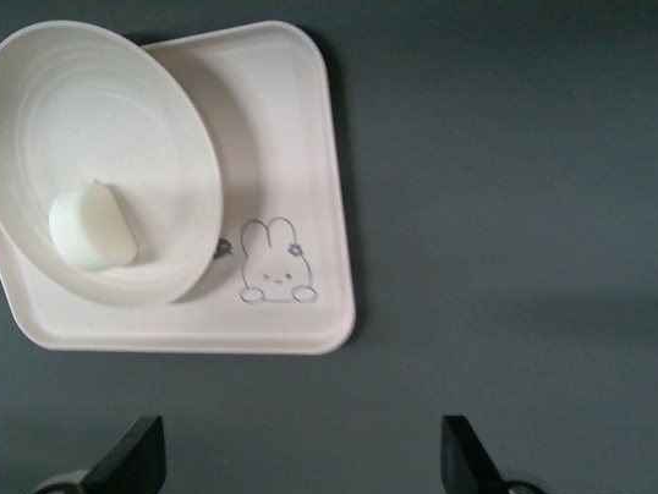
Q1. what is distance of the spot at pixel x=289, y=477 to the camera
(Unit: cm)
A1. 38.8

Q2. what is distance of the spot at pixel x=316, y=278 to the camera
(Unit: cm)
A2. 32.9

Q3. what is distance of the spot at pixel x=102, y=86 to the camera
(Unit: cm)
A3. 31.9

Q4. what is distance of the spot at pixel x=162, y=275 to the camera
(Unit: cm)
A4. 35.9

